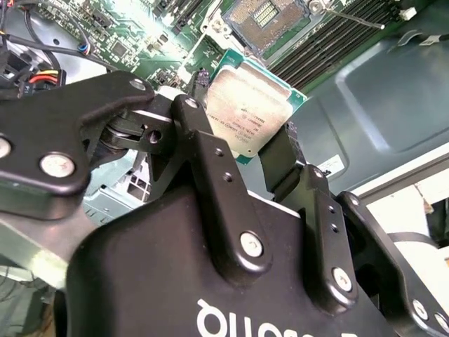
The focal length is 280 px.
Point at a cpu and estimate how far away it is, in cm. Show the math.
Location: (249, 111)
Edges: (214, 76), (276, 132)
Apparent size = √((276 - 214)² + (132 - 76)²) = 84 px
True size ≈ 4.5 cm
Distance = focal length × true size / apparent size = 280 × 4.5 / 84 = 15.0 cm
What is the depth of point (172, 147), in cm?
11.6
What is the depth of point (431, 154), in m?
0.158
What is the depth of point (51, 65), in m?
0.256
